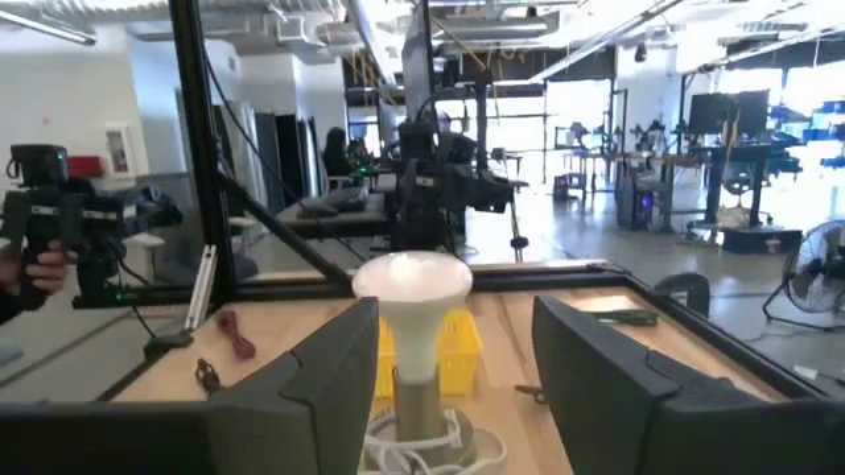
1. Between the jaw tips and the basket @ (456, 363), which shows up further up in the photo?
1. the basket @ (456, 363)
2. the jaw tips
2
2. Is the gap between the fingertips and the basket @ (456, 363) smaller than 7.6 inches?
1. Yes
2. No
2
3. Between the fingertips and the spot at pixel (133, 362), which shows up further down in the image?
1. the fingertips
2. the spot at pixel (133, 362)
2
